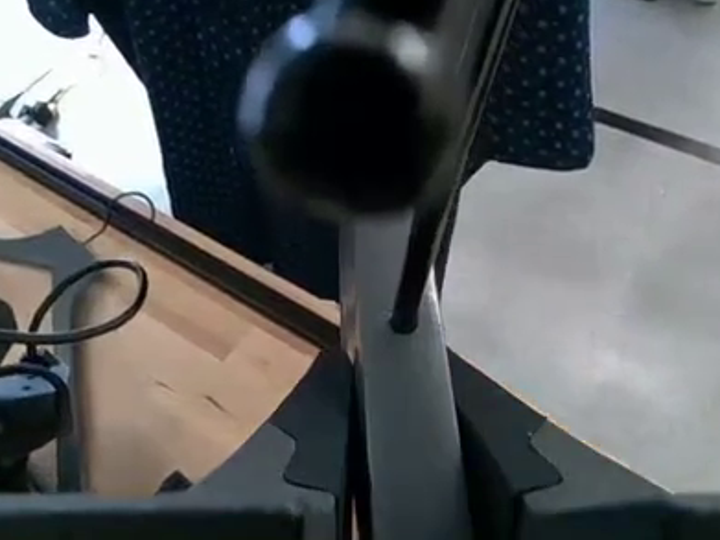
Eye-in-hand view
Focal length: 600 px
The point at (518, 292) has a depth from the camera of 152 cm.
Comparing the point at (557, 152) with the point at (704, 144), the nearer to the camera is the point at (557, 152).
The point at (334, 404) is at a depth of 8 cm.
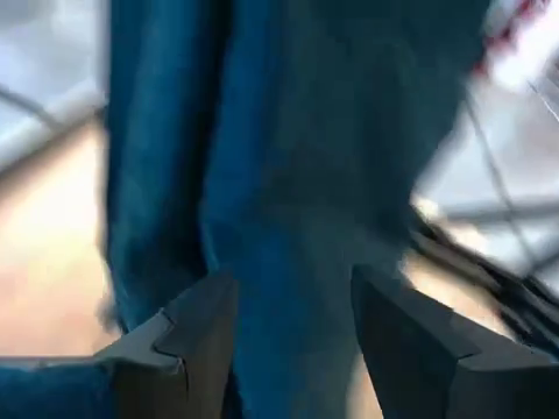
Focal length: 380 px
The point at (533, 390) has a depth from the camera of 4 cm.
Comparing the point at (458, 296) with the point at (59, 363), the nearer to the camera is the point at (59, 363).
The point at (22, 163) is at a depth of 44 cm.
